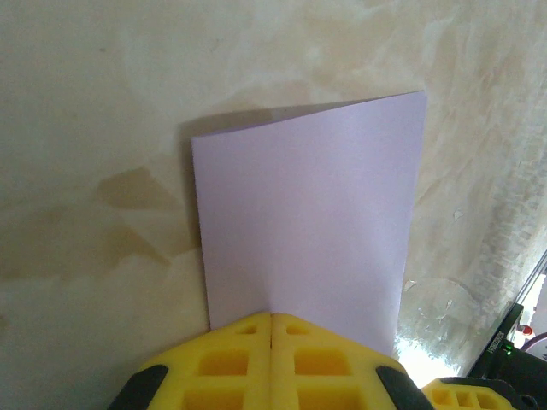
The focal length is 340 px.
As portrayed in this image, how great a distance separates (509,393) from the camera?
192mm

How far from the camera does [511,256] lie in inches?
12.97

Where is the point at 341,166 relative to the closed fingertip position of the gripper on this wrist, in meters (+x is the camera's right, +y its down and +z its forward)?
(0.020, -0.046, 0.003)

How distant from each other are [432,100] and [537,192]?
11.45 inches

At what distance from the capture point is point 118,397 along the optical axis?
0.055m

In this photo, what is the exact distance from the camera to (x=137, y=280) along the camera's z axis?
0.209ft

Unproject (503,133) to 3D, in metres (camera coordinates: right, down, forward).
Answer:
(0.141, -0.045, 0.199)

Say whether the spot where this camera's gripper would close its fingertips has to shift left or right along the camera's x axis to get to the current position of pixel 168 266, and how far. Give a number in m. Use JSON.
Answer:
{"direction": "left", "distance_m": 0.021}

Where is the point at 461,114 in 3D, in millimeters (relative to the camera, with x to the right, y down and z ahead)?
(85, -42, 147)

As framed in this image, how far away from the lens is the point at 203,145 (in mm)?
64

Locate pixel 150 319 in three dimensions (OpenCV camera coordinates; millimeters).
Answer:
(-24, 23, 68)

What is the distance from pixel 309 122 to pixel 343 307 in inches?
2.77

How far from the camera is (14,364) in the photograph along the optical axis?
0.175 feet

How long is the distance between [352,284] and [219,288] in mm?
61

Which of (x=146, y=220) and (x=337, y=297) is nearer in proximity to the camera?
(x=146, y=220)

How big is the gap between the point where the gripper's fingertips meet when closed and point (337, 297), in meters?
0.032

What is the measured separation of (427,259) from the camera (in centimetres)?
16.9

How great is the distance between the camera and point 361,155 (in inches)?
4.02

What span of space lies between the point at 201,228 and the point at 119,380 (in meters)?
0.035

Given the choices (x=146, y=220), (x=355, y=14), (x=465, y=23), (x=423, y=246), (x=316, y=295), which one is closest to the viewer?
(x=146, y=220)

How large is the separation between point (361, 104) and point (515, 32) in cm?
13.4

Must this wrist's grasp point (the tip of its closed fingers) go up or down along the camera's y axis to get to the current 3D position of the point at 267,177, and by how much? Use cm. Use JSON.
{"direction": "up", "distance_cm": 4.1}

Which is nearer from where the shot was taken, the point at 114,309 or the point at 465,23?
the point at 114,309

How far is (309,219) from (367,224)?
32 millimetres

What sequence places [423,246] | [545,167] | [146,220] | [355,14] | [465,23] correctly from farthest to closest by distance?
[545,167], [423,246], [465,23], [355,14], [146,220]

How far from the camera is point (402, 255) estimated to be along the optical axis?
145mm

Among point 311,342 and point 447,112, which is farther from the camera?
point 447,112
